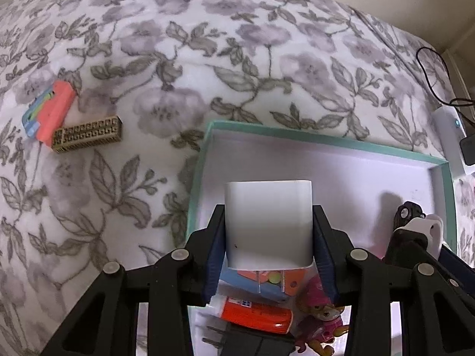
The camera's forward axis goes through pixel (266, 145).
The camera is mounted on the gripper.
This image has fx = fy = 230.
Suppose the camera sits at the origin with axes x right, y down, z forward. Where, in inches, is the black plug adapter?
(-0.3, 5.8, 4.9)

